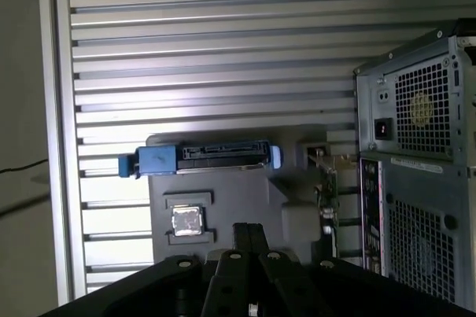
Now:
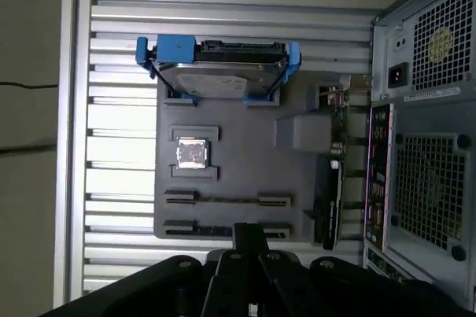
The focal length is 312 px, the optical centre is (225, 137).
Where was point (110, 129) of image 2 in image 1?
[104, 200]
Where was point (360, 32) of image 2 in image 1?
[343, 82]
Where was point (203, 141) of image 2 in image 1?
[197, 208]
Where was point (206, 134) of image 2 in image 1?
[199, 200]
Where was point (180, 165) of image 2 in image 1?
[176, 233]
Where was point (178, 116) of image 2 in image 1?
[170, 184]
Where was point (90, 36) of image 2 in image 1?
[76, 110]
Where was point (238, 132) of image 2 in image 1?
[230, 194]
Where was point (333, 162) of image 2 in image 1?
[326, 228]
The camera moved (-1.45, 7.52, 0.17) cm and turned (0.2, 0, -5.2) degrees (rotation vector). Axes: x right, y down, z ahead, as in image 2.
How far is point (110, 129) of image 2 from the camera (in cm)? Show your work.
Same point in image 1: (104, 200)
Lens distortion: small
Without the rotation = (104, 200) rotated by (-0.2, 0, 5.2) degrees = (99, 190)
Disparity in y = 190 - 129 = 61 px
Pixels from centre = 190 - 137 = 53 px
Depth = (focal length * move down - pixels from centre * move ahead) / disparity = (312 * 7.52 - 53 * 0.17) / 61 = (2346.24 - 9.01) / 61 = 2337.23 / 61 = 38.3 cm
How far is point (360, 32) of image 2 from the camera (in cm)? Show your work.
Same point in image 1: (343, 82)
Lens distortion: small
Without the rotation = (343, 82) rotated by (-0.2, 0, 5.2) degrees = (347, 94)
Disparity in y = 94 - 32 = 62 px
Pixels from centre = 94 - 137 = -43 px
Depth = (focal length * move down - pixels from centre * move ahead) / disparity = (312 * 7.52 - (-43) * 0.17) / 62 = (2346.24 - (-7.31)) / 62 = 2353.55 / 62 = 38.0 cm
